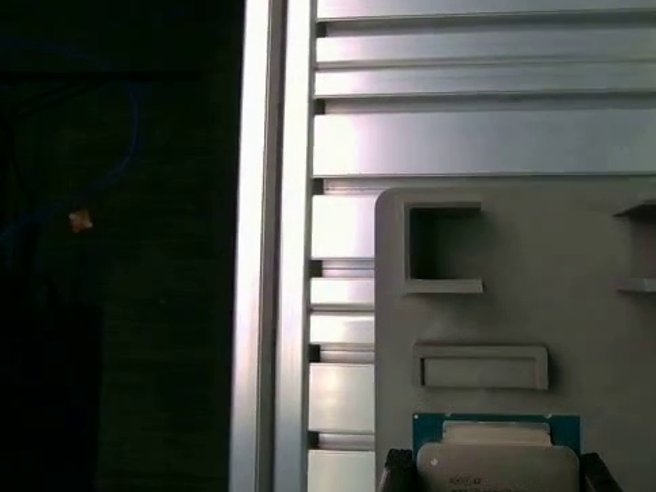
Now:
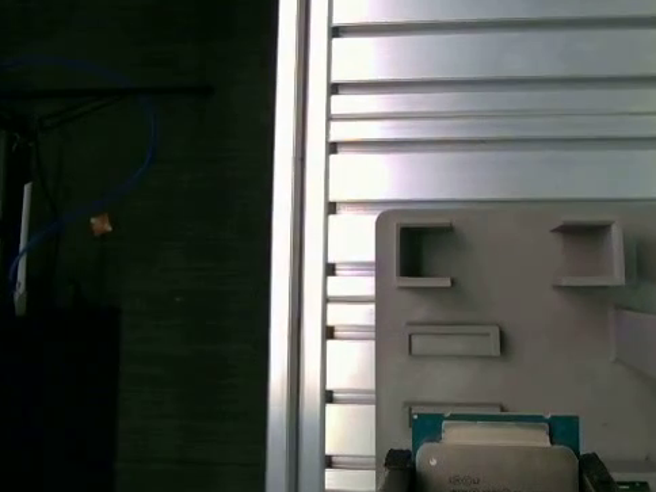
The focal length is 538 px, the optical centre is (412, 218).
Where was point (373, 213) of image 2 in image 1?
[372, 193]
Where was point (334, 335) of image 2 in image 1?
[319, 356]
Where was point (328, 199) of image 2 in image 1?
[312, 175]
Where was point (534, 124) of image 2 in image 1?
[588, 73]
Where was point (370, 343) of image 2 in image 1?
[368, 368]
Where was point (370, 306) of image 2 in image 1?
[368, 319]
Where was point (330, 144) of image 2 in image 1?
[314, 101]
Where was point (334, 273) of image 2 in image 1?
[319, 273]
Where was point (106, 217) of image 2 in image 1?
[86, 213]
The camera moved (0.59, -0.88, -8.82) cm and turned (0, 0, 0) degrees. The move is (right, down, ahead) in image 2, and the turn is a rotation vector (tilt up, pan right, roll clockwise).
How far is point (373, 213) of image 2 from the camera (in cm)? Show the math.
In image 1: (372, 193)
Lens distortion: small
Corrected for the turn = (372, 193) rotated by (0, 0, 0) degrees = (372, 193)
Parallax in y = 193 - 213 = -20 px
Pixels from centre = 193 - 218 = -25 px
Depth = (focal length * move down - pixels from centre * move ahead) / parallax = (538 * (-0.88) - (-25) * (-8.82)) / (-20) = (-473.44 - 220.5) / (-20) = -693.94 / (-20) = 34.7 cm
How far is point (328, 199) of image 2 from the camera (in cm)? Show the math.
In image 1: (312, 175)
Lens distortion: small
Corrected for the turn = (312, 175) rotated by (0, 0, 0) degrees = (312, 175)
Parallax in y = 175 - 199 = -24 px
Pixels from centre = 175 - 218 = -43 px
Depth = (focal length * move down - pixels from centre * move ahead) / parallax = (538 * (-0.88) - (-43) * (-8.82)) / (-24) = (-473.44 - 379.26) / (-24) = -852.7 / (-24) = 35.5 cm
